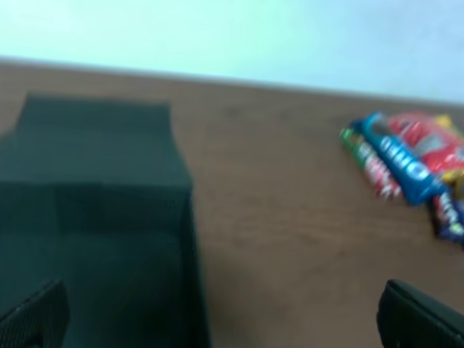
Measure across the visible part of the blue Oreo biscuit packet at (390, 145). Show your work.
Actual size ≈ 15.9 cm
Endpoints: (369, 117), (430, 198)
Size in pixels = √((430 − 369)² + (198 − 117)²) = 101 px
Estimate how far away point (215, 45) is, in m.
0.587
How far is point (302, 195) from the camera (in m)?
0.444
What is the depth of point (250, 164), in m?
0.465
